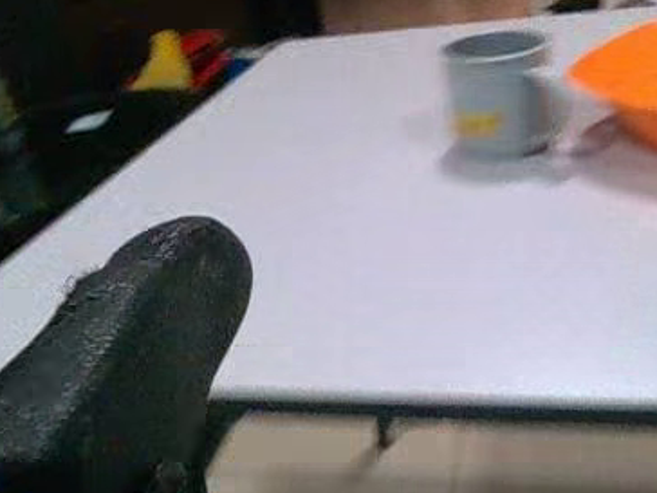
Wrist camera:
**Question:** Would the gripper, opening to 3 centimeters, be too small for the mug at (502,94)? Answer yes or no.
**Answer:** Yes.

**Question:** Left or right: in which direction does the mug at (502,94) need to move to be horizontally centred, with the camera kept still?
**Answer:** Left.

